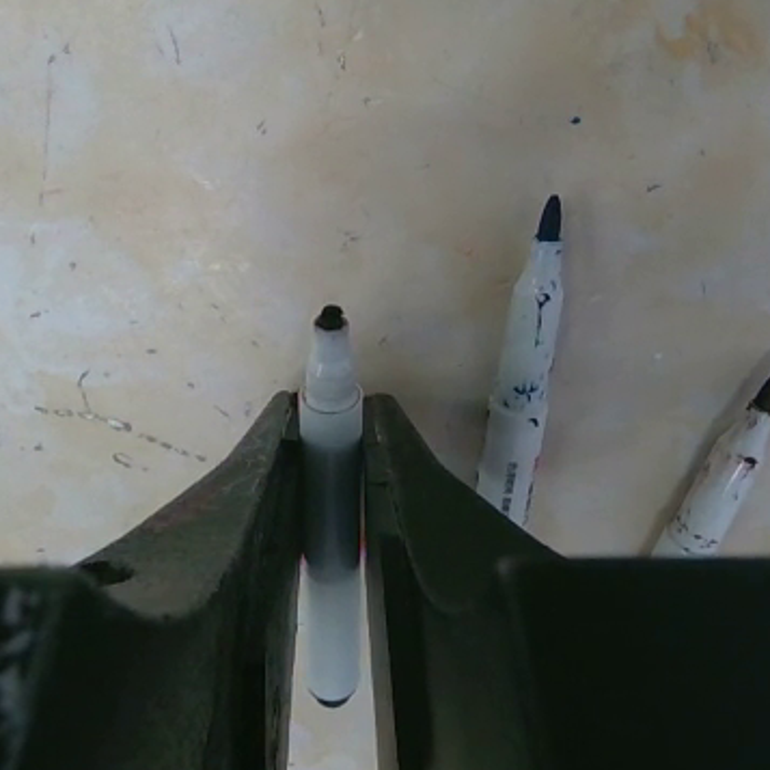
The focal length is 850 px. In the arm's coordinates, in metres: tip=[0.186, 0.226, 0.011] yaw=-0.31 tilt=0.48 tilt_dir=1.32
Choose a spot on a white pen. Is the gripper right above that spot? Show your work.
White pen: pixel (518, 404)
Where the gripper would land: (336, 402)
Gap right in the image ≈ 0.030 m
Gap up in the image ≈ 0.005 m
Image right, in the arm's axes = (cos(yaw), sin(yaw)) = (cos(-0.31), sin(-0.31)) = (0.952, -0.305)
Image up, in the arm's axes = (-sin(yaw), cos(yaw)) = (0.305, 0.952)
Move = gap right * image right + gap up * image up = 0.030 * (0.952, -0.305) + 0.005 * (0.305, 0.952) = (0.030, -0.004) m
New position = tip + move = (0.186, 0.226) + (0.030, -0.004) = (0.216, 0.222) m
Length of the move = sqrt(0.030^2 + (-0.004)^2) = 0.030 m
Lined up (within 0.02 m)? 0.030 >= 0.02, so no
